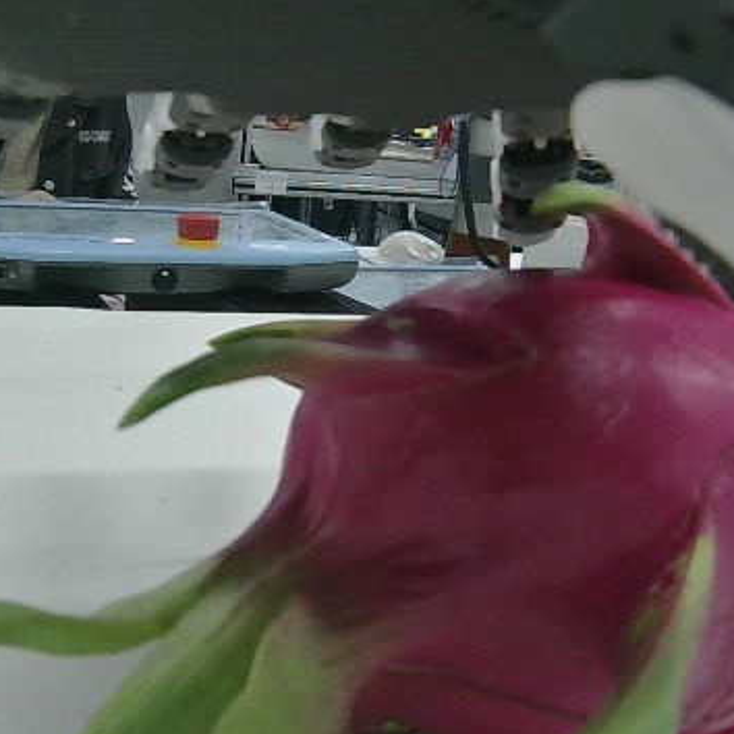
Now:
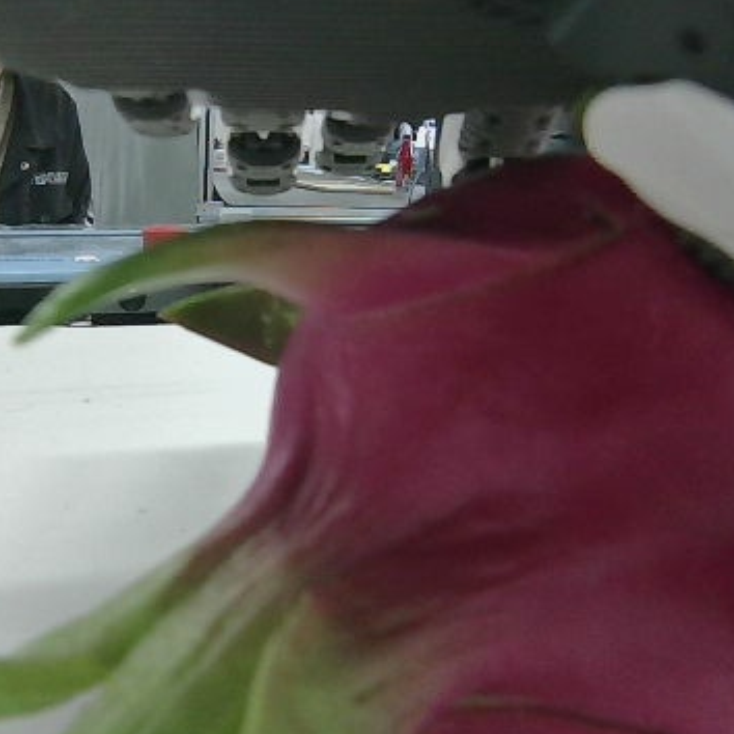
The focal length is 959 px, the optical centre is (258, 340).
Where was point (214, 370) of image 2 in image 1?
hidden
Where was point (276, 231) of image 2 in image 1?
[277, 341]
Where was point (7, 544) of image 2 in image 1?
[50, 524]
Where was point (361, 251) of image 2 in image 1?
[338, 364]
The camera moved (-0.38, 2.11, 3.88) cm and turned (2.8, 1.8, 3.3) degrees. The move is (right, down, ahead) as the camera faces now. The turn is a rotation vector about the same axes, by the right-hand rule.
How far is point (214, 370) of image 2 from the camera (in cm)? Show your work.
Same point in image 1: hidden, so can't triangulate
Depth ~ 41.7 cm
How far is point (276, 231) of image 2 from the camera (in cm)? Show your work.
Same point in image 1: (277, 341)
Lens distortion: small
With the camera's turn undone = (277, 341) rotated by (-2.8, -1.8, -3.3) degrees = (248, 388)
Parallax in y = 388 - 231 = 157 px
Pixels from centre = 388 - 340 = 48 px
Depth = (focal length * move down - pixels from centre * move ahead) / parallax = (959 * 2.11 - 48 * 3.88) / 157 = (2023.49 - 186.24) / 157 = 1837.25 / 157 = 11.7 cm
